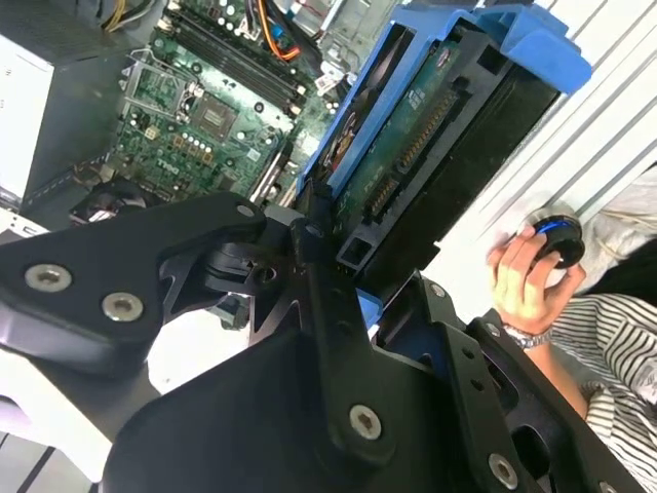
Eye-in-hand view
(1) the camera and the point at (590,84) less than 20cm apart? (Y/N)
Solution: N.
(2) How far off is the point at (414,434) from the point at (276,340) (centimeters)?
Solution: That's roughly 3.2cm.
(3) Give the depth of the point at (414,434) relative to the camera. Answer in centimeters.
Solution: 7.6cm or so.
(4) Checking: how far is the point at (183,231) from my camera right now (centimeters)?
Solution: I'd say 9.4cm.
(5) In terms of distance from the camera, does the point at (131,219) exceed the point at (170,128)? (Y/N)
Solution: N.
